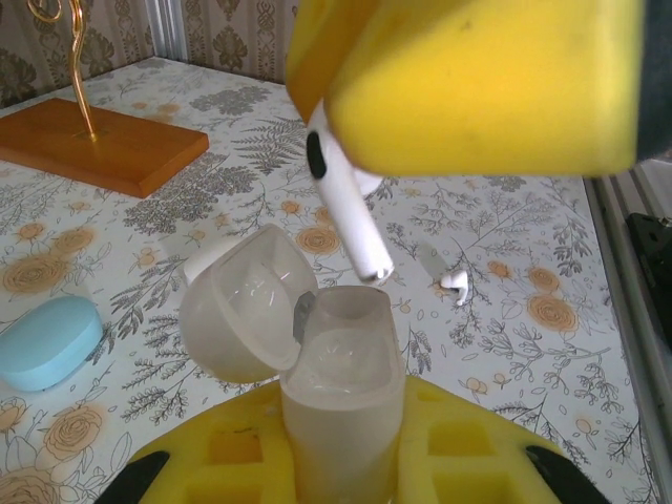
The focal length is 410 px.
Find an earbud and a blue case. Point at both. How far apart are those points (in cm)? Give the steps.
Earbud: at (341, 184), depth ≈ 6.2 cm
Blue case: at (49, 341), depth ≈ 23.3 cm
Gap across the image ≈ 17.8 cm
Depth gap = 23.3 - 6.2 = 17.1 cm
Straight-line distance = √(gap across the image² + depth gap²) = √(17.8² + 17.1²) = 24.7 cm
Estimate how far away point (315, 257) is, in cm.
34.8
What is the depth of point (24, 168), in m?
0.41
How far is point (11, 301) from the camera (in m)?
0.28
